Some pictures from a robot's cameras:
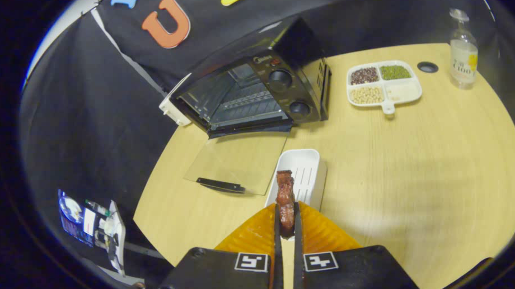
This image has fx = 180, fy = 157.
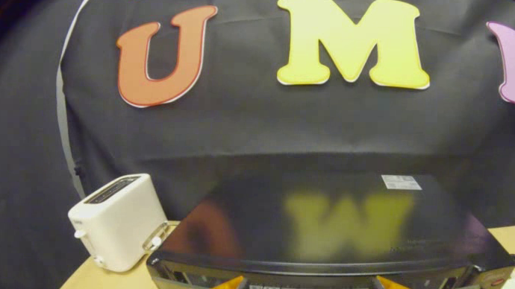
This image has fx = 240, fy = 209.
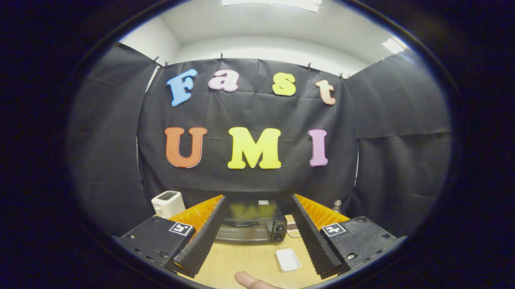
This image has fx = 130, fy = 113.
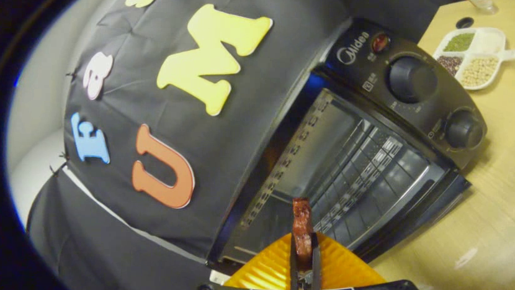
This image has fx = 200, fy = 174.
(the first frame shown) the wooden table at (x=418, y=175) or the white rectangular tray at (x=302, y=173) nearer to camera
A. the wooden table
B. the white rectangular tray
A. the wooden table
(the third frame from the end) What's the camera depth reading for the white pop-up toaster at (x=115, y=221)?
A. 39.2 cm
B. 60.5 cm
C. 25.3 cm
A. 39.2 cm
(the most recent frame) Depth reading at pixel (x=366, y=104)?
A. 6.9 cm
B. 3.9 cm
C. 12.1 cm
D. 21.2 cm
C. 12.1 cm
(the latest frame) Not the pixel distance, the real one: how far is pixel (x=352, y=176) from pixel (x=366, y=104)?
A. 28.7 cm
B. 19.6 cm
B. 19.6 cm
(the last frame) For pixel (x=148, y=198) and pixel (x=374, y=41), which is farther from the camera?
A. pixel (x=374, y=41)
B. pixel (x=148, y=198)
B. pixel (x=148, y=198)
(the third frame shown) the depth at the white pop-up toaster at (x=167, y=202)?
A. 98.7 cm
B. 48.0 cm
B. 48.0 cm
